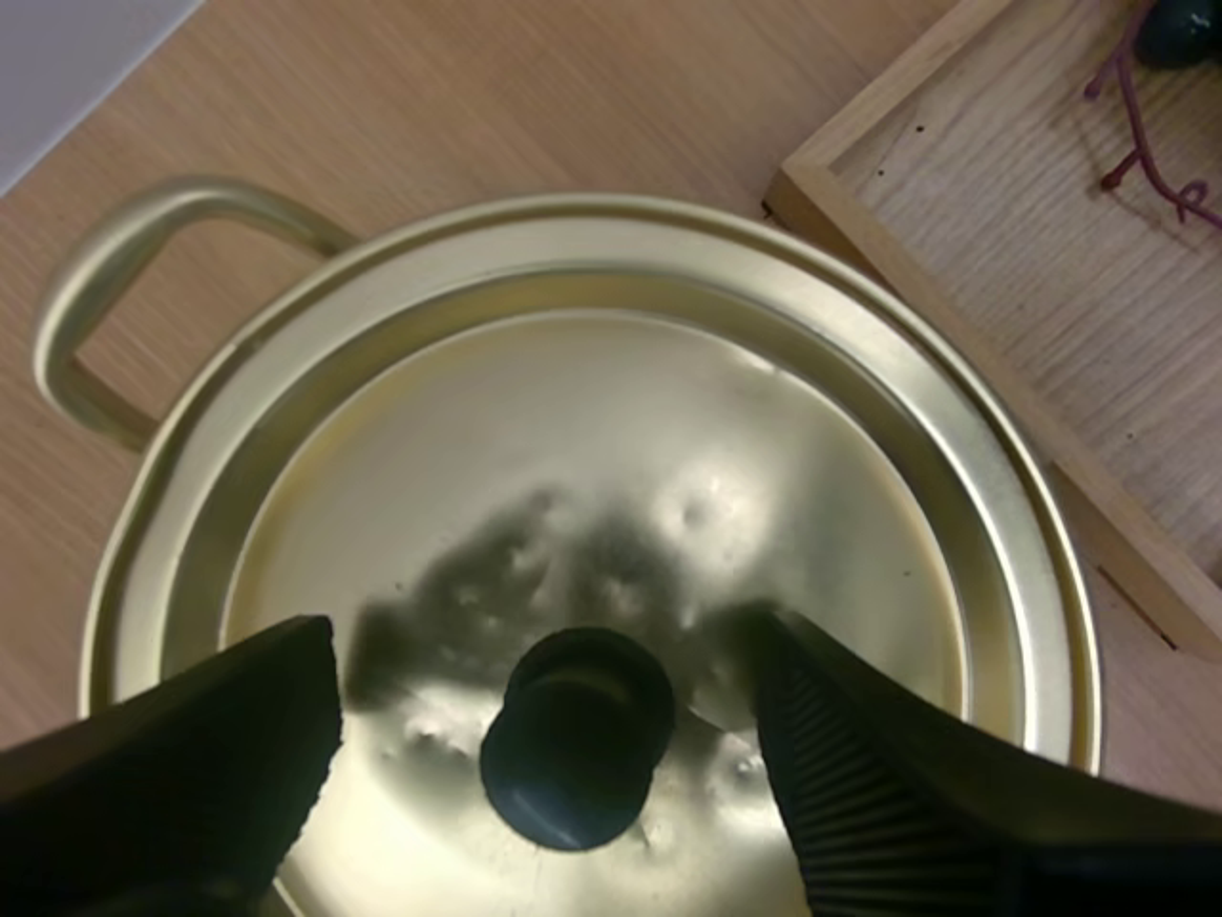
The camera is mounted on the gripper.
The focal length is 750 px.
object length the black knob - 1.3 inches
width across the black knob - 0.9 inches
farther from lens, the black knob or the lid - the lid
